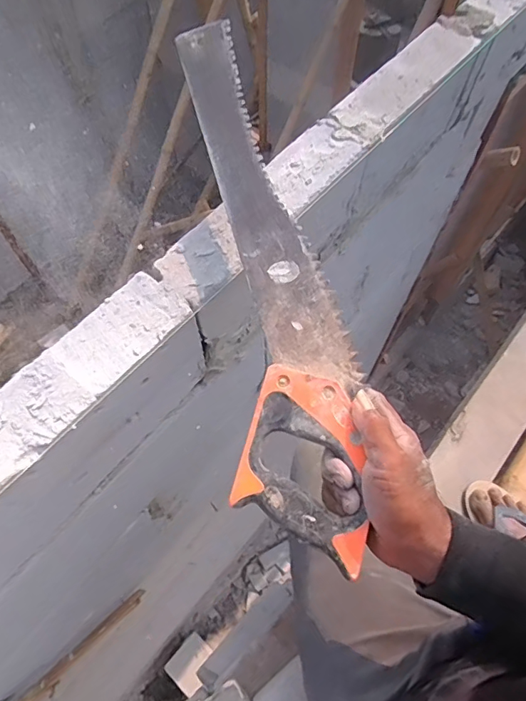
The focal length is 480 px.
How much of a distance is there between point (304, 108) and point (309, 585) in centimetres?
203.0

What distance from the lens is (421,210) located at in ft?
3.523

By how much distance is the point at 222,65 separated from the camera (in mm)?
503

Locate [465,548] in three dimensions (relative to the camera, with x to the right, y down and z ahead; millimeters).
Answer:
(147, 144, 349)

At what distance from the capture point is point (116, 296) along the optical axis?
491mm

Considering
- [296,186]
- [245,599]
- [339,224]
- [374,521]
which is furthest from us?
[245,599]

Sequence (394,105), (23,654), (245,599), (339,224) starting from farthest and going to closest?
(245,599) > (23,654) > (339,224) > (394,105)

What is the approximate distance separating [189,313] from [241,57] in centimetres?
247.6

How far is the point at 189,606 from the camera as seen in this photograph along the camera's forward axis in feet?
8.025

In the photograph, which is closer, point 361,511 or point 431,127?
point 361,511

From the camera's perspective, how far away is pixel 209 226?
525 mm

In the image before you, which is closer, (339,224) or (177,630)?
(339,224)

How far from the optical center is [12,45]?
2.257 metres

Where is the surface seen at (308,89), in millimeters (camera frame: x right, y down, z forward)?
(192, -1090, 2006)

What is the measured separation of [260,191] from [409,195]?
677 millimetres

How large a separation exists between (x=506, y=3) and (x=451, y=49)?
0.140 metres

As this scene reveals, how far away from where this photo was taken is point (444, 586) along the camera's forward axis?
0.354 meters

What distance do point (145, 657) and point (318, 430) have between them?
2479 mm

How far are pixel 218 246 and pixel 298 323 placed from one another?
147 mm

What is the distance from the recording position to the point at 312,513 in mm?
377

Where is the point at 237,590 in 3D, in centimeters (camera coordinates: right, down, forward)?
(-13.4, 127.1, 254.0)

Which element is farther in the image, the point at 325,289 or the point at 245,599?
the point at 245,599

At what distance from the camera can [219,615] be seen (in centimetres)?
249.7
